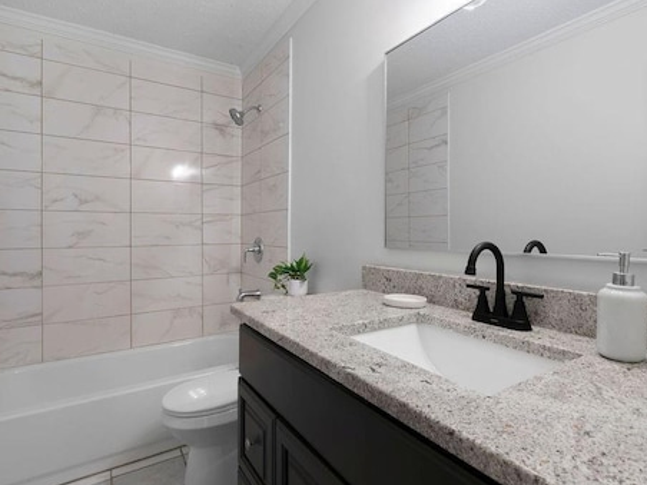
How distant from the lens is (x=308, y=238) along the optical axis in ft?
6.18

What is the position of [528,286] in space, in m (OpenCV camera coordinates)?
(0.50, 0.11, 0.85)

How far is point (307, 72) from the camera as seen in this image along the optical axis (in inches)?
73.5

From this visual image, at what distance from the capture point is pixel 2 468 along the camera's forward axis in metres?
1.61

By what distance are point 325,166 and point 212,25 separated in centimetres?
119

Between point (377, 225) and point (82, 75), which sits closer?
point (377, 225)

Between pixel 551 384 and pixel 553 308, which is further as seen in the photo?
pixel 553 308

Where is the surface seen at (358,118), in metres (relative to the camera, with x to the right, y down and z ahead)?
(0.15, -0.51, 1.49)

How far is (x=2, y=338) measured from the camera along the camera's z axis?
2121mm

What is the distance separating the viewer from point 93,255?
2.34m

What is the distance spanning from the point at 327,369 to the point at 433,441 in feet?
0.77

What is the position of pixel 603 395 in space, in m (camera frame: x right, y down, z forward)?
(0.38, 0.21, 0.48)

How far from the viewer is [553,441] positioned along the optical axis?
1.22ft

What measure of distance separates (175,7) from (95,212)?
128 centimetres

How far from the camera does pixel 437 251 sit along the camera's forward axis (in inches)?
45.7

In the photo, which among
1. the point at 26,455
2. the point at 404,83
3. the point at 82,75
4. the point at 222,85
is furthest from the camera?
the point at 222,85

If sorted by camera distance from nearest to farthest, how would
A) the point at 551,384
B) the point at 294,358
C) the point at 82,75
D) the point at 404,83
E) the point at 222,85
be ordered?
the point at 551,384 < the point at 294,358 < the point at 404,83 < the point at 82,75 < the point at 222,85

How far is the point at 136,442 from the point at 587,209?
2.16 m

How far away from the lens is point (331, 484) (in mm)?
632

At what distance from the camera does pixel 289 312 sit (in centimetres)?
101

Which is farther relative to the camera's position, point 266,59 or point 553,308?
point 266,59

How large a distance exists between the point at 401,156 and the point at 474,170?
0.98 ft

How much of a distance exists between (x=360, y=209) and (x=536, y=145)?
0.73 meters
